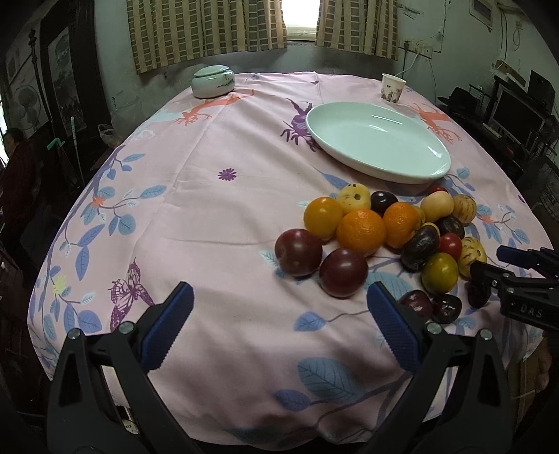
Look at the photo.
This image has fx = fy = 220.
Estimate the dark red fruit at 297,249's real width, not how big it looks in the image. approximately 38 millimetres
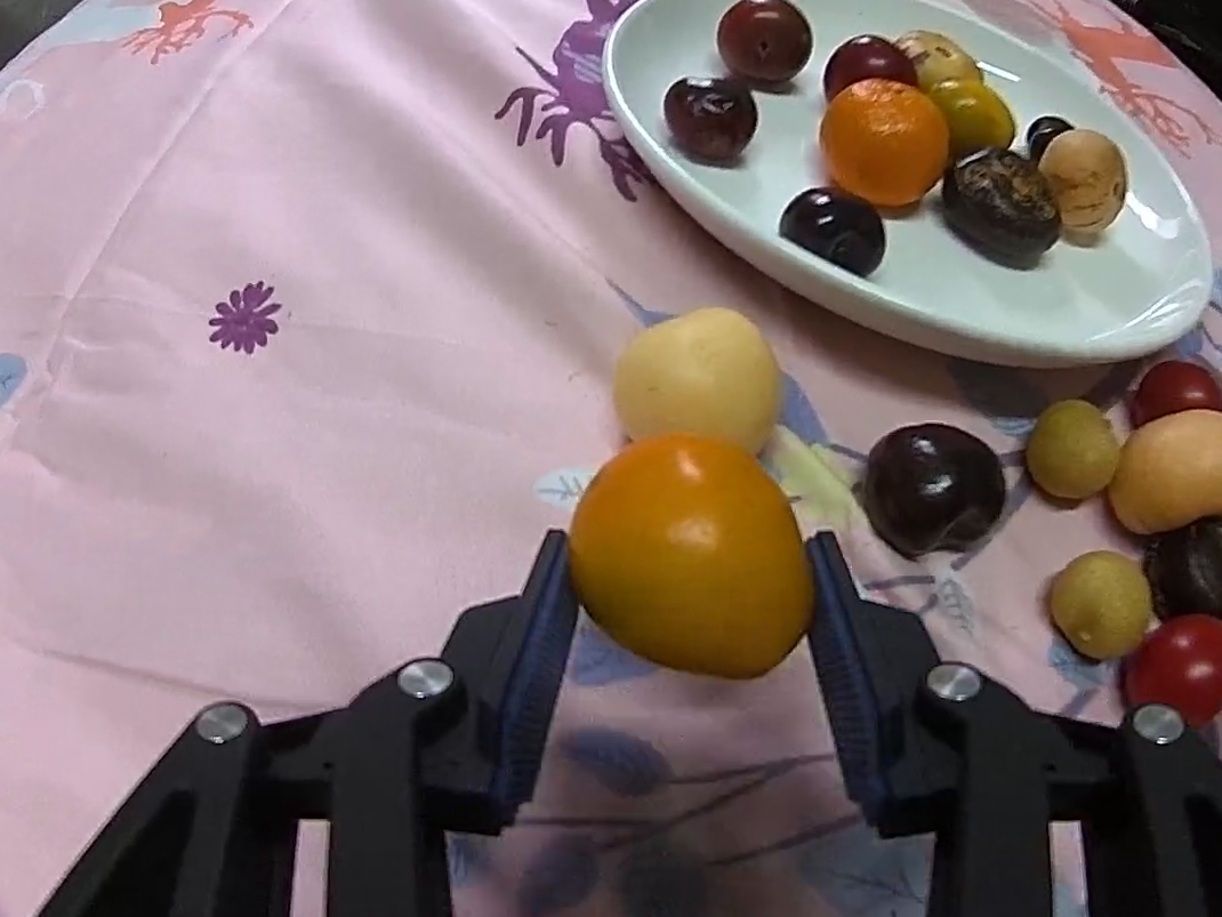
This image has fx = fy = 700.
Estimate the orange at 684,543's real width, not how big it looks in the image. approximately 38 millimetres
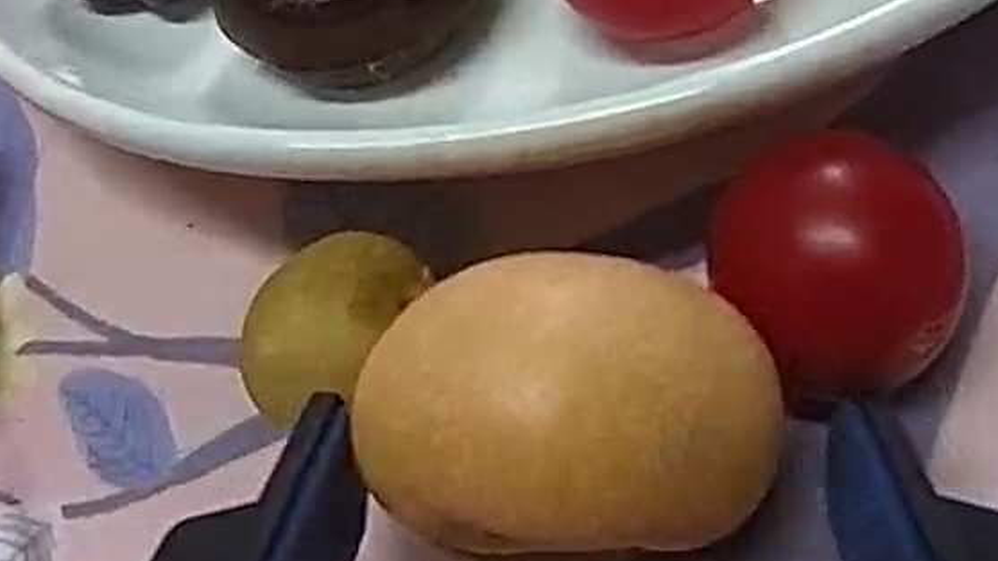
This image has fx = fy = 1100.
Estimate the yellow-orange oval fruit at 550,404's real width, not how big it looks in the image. approximately 30 millimetres
